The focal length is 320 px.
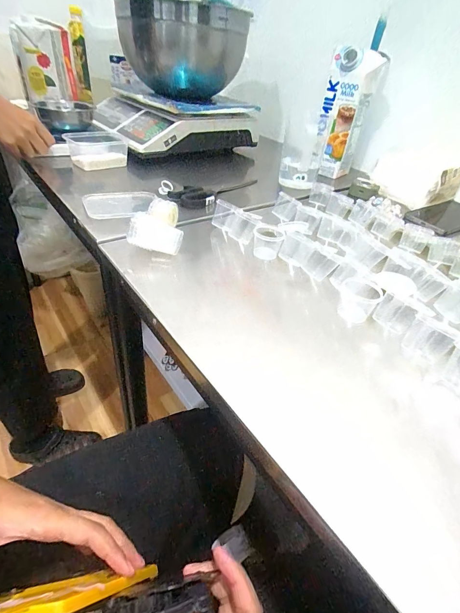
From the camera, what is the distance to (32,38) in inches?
26.66

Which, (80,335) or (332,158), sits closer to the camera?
(332,158)

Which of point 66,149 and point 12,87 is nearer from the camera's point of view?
point 66,149

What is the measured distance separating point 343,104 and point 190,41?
35.0cm

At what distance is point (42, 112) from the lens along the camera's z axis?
60.1cm

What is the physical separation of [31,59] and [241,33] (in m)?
0.513

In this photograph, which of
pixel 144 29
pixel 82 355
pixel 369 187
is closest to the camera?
pixel 369 187

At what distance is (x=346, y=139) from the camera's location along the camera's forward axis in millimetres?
675

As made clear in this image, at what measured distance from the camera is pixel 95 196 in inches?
18.96

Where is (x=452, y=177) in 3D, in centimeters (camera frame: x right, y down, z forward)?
(41.3, -24.0, 59.7)

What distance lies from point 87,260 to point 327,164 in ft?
2.841

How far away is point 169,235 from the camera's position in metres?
0.372

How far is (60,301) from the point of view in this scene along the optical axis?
1.485 metres

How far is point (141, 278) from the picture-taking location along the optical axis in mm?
374

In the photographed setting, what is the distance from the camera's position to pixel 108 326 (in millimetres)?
1247

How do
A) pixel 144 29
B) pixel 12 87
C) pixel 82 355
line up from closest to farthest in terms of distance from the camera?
pixel 144 29 < pixel 12 87 < pixel 82 355

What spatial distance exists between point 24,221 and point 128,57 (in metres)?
0.685

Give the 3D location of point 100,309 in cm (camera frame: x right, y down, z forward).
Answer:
(-51.7, 1.1, 127.8)

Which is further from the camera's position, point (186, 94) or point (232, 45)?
point (186, 94)

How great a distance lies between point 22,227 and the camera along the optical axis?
113.5 centimetres

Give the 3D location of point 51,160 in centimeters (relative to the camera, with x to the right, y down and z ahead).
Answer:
(-34.9, -28.4, 61.6)

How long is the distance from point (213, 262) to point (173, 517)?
310 millimetres

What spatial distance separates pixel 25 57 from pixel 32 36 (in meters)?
0.102
